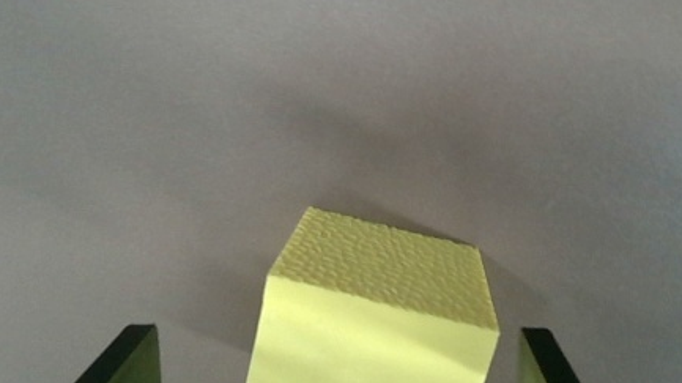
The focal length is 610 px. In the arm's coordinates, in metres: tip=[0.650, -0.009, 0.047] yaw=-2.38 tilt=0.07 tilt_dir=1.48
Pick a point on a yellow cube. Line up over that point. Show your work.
Yellow cube: pixel (364, 375)
Spot straight below the gripper: (338, 362)
Error right in the image ≈ 0.008 m
Error up in the image ≈ 0.000 m
Image right, in the arm's axes = (cos(yaw), sin(yaw)) = (cos(-2.38), sin(-2.38)) = (-0.724, -0.690)
Image up, in the arm's axes = (-sin(yaw), cos(yaw)) = (0.690, -0.724)
Move = error right × image right + error up × image up = 0.008 × (-0.724, -0.690) + 0.000 × (0.690, -0.724) = (-0.006, -0.006) m
New position = tip + move = (0.650, -0.009) + (-0.006, -0.006) = (0.644, -0.015) m
Length of the move = √((-0.006)² + (-0.006)²) = 0.008 m
Lined up already (within 0.02 m)? 0.008 < 0.02, so yes
